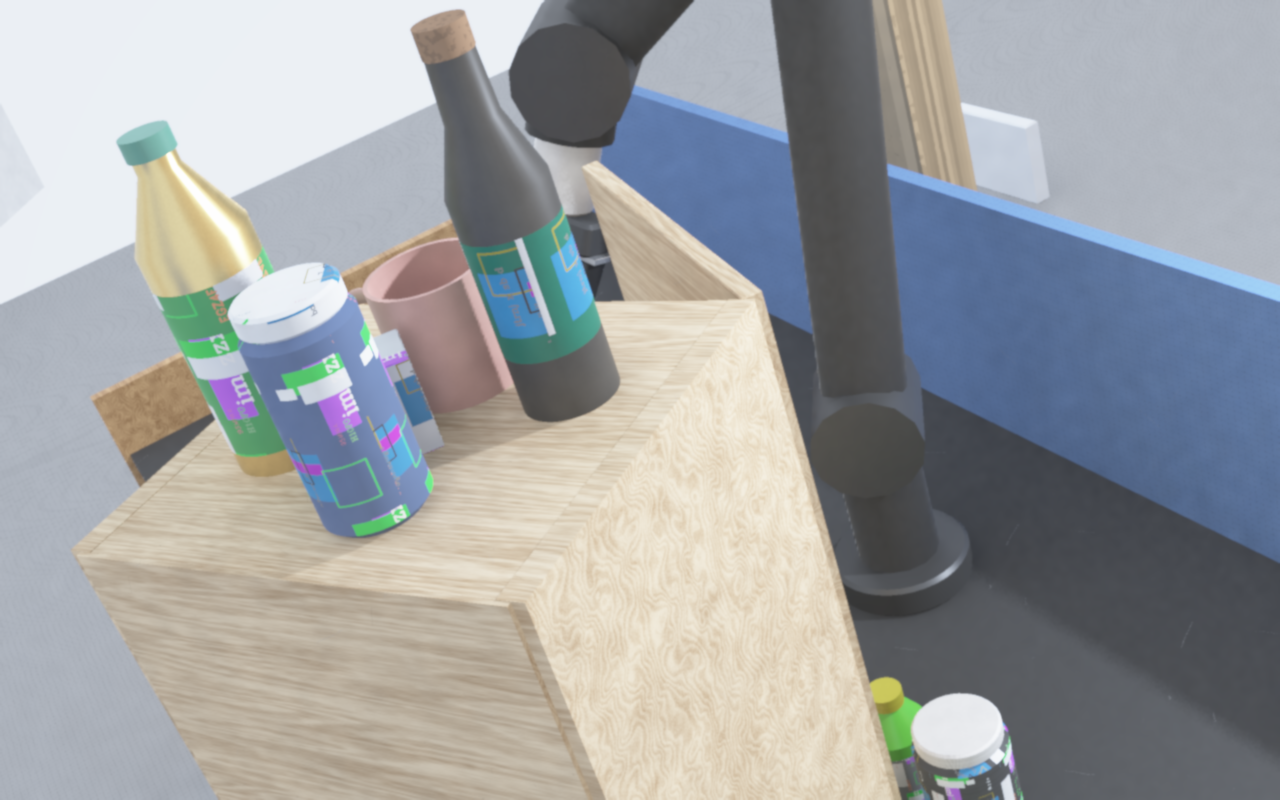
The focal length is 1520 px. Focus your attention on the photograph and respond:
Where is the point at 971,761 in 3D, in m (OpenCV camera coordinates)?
(0.253, 0.276, 1.158)

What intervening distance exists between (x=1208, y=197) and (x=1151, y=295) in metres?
2.197

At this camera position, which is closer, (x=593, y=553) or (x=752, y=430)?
(x=593, y=553)

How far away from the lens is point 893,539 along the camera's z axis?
4.988ft

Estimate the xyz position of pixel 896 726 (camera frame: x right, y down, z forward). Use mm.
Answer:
(214, 272, 1263)

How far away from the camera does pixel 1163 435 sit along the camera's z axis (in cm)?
150.9

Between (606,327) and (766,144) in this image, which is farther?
(766,144)

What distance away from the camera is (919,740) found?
1.181 meters

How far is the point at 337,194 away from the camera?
512.7 cm

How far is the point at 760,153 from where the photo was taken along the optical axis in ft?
6.399

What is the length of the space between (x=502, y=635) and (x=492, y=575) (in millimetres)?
31

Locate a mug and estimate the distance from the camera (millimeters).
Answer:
(438, 324), 884 millimeters

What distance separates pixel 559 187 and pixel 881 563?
50.4cm

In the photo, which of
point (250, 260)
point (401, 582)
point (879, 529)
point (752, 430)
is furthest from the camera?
point (879, 529)

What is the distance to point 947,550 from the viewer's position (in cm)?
154.9

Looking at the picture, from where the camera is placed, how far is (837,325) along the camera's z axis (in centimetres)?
140.0

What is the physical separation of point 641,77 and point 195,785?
3246mm

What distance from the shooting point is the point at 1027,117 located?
4.076 metres
